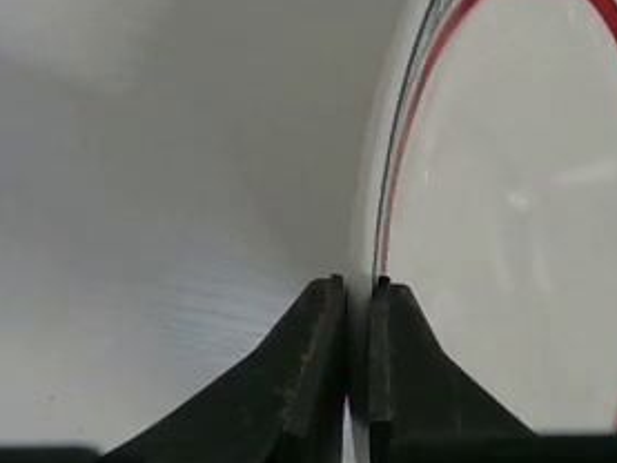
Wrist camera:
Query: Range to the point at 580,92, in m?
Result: Roughly 0.205 metres
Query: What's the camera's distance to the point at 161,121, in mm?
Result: Roughly 230 millimetres
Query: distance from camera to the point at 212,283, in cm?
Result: Roughly 24.9 centimetres
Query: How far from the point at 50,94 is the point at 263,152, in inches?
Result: Roughly 2.2 inches
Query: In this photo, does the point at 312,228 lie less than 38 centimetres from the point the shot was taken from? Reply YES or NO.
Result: YES
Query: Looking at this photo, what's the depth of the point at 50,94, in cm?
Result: Roughly 22.0 centimetres
